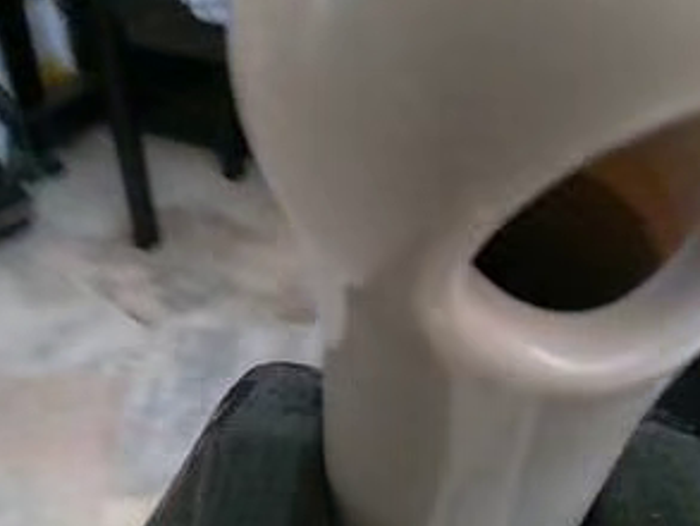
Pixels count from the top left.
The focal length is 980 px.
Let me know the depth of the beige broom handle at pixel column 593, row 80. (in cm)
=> Around 5.6 centimeters.
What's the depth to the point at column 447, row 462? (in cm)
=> Maybe 6.3 centimeters.
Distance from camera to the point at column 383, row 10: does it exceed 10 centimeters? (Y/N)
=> N.
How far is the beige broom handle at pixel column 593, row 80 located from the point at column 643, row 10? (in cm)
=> About 0.5 centimeters apart.
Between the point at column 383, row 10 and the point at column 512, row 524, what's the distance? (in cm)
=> It's about 3.5 centimeters.
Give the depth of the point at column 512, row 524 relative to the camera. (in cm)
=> It's 6.7 centimeters away.
